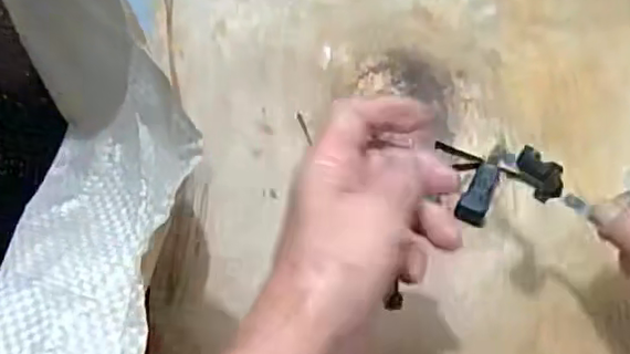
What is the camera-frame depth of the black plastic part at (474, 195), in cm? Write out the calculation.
Opposite edges: (489, 163), (468, 224)
Real size across the view ≈ 4.6 cm
Apparent size = √((489 − 468)² + (224 − 163)²) = 65 px
Focal length ≈ 670 px
Distance from the camera = focal length × real size / apparent size = 670 × 4.6 / 65 = 47.4 cm
